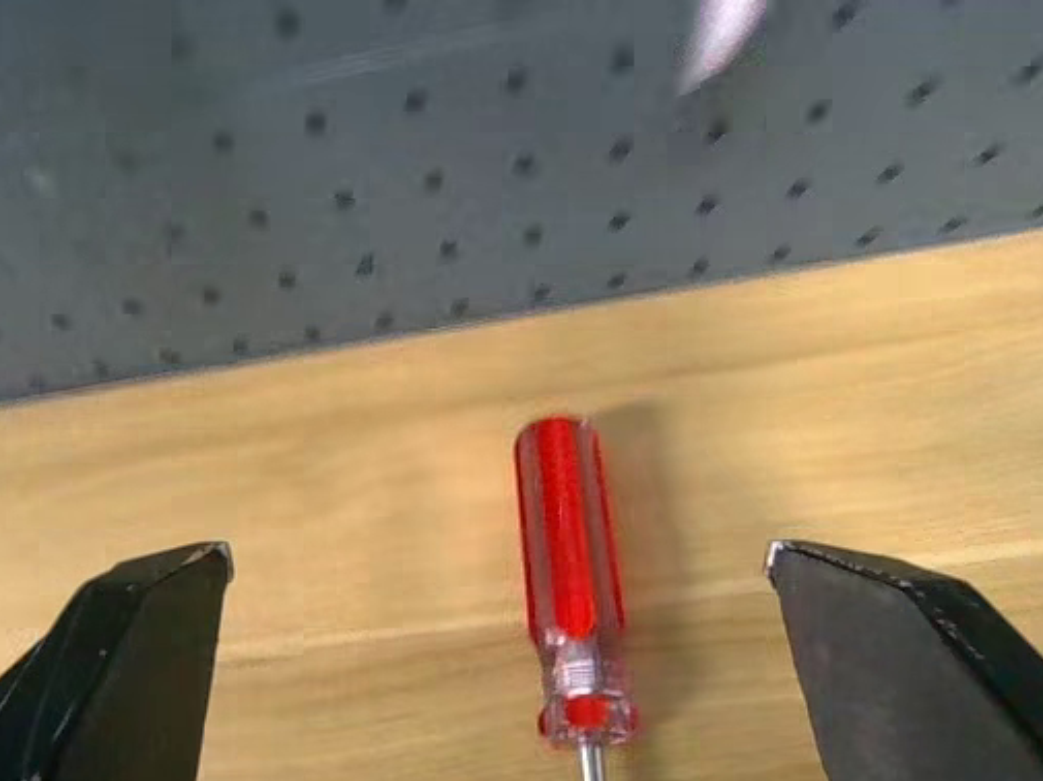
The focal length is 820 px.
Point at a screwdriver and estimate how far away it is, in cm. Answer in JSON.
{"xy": [571, 573], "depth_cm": 19.9}
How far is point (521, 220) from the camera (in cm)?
22.2
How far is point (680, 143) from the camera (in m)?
0.204
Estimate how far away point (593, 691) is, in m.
0.183
